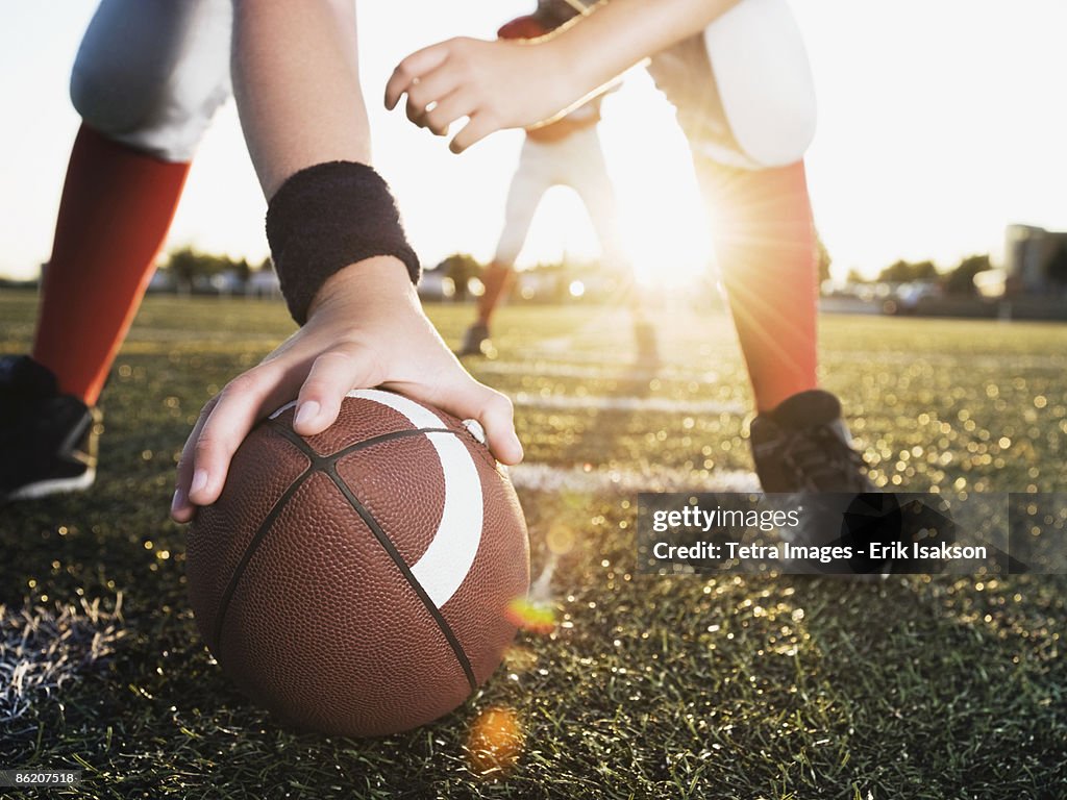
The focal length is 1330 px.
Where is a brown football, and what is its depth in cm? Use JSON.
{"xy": [361, 566], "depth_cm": 72.5}
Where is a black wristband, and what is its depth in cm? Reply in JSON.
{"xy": [330, 227], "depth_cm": 73.2}
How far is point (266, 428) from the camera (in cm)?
74.4
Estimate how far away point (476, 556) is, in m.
0.754
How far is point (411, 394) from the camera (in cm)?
75.7
